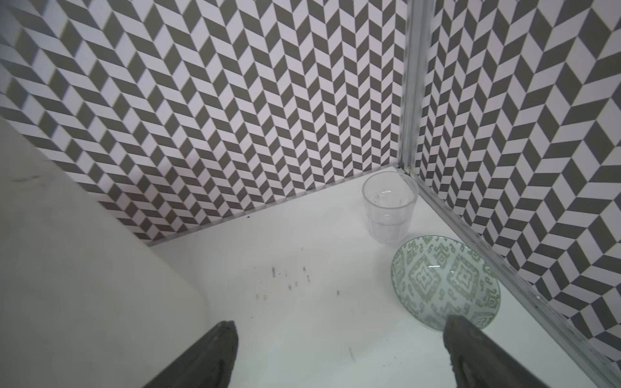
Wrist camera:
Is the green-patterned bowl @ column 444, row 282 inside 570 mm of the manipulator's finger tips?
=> Yes
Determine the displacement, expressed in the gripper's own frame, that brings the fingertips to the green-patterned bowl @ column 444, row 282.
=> 163 mm right, 138 mm down, 159 mm forward
